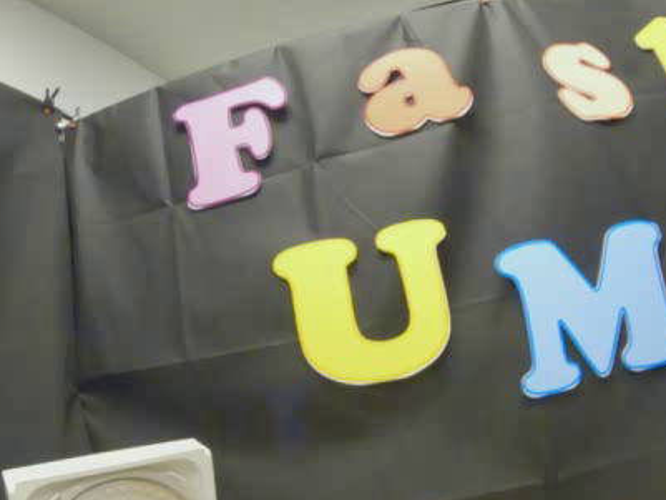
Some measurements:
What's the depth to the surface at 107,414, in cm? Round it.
109 cm
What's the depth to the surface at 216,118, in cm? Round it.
129 cm
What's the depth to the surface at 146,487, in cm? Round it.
52 cm
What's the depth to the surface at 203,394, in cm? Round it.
106 cm
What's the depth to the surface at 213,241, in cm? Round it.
118 cm
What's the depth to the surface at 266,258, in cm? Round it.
112 cm
